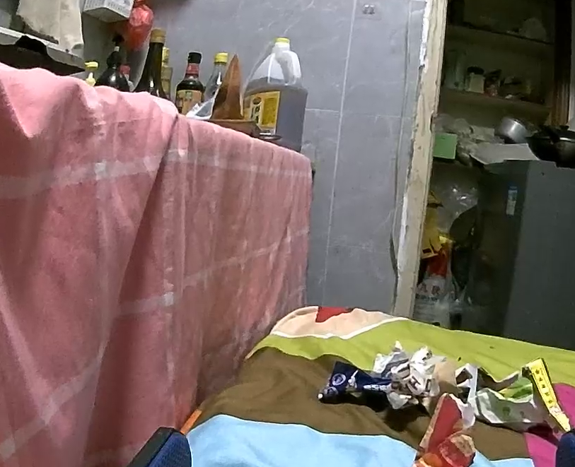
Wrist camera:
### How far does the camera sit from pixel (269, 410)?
Roughly 32 centimeters from the viewpoint.

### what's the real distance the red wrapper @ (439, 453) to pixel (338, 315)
~33 centimeters

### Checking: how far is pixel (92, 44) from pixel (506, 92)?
Straight line: 191 centimeters.

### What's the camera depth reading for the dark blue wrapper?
It's roughly 33 centimeters from the lens.

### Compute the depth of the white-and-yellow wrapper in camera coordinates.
It's roughly 29 centimeters from the lens.

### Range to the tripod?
I don't see any tripod in this image.

